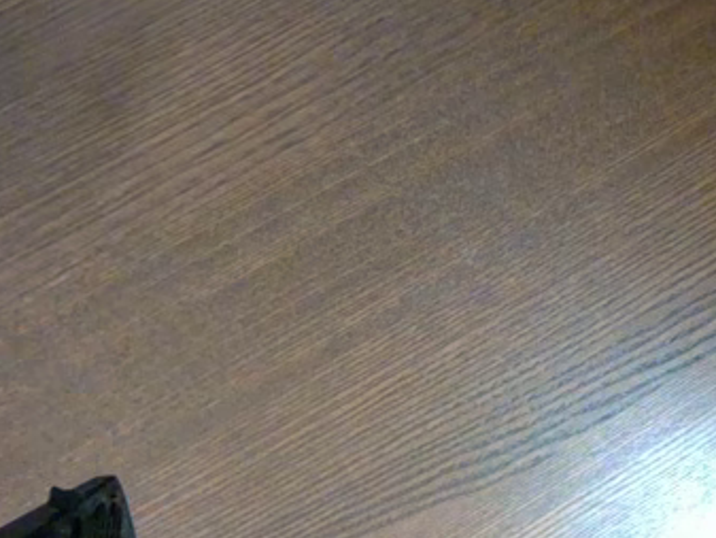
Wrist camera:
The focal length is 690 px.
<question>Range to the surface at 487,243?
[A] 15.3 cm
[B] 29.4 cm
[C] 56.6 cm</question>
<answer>B</answer>
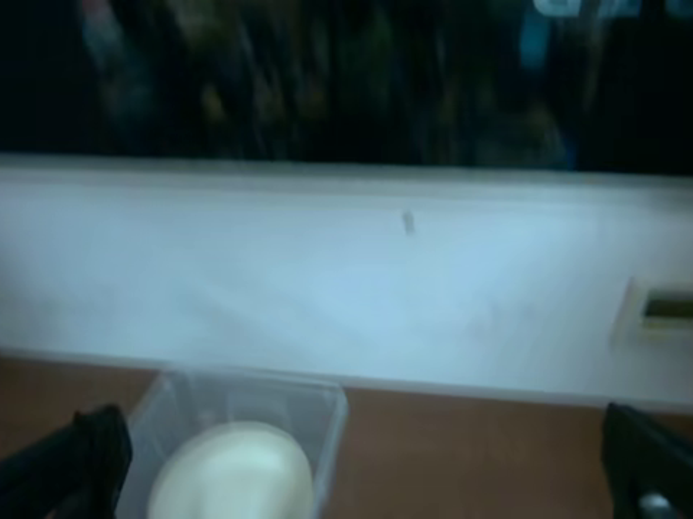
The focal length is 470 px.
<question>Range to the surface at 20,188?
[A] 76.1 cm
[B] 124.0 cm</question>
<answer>A</answer>
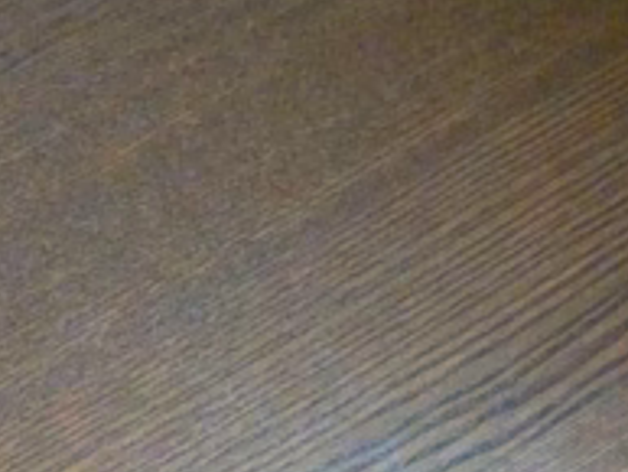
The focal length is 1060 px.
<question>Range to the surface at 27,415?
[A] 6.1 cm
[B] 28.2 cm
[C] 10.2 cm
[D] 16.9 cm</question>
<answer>B</answer>
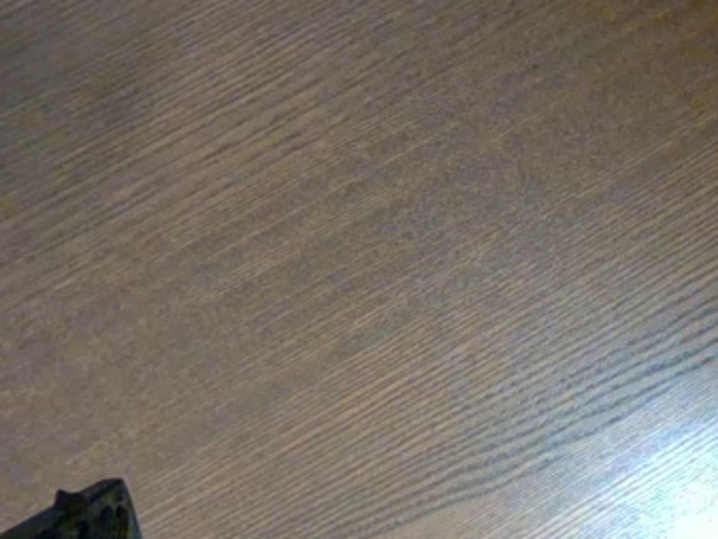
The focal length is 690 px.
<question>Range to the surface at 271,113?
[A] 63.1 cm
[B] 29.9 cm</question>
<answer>B</answer>
